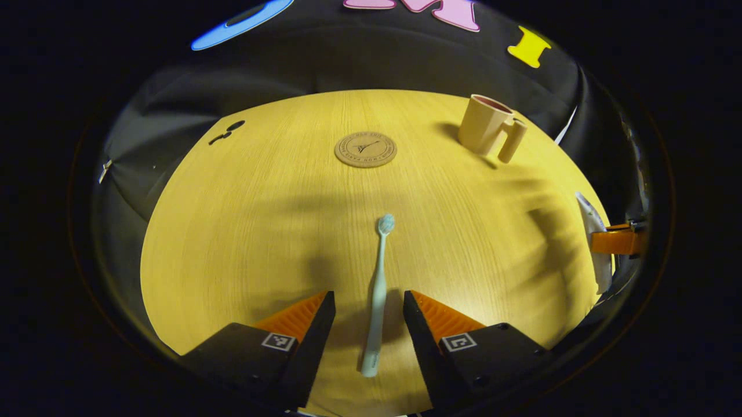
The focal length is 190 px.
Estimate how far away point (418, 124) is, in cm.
30.3
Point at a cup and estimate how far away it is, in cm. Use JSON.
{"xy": [490, 123], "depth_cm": 19.7}
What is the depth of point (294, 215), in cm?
19.1
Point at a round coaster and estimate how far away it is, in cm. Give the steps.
Location: (364, 149)
Edges: (334, 151), (396, 147)
Apparent span = √((396 − 334)² + (151 − 147)²) = 62 px
Actual span ≈ 8.9 cm
Depth = focal length × actual span / apparent span = 190 × 8.9 / 62 = 27.3 cm
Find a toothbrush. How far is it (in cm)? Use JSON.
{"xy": [372, 354], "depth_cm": 11.1}
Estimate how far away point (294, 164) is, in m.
0.237
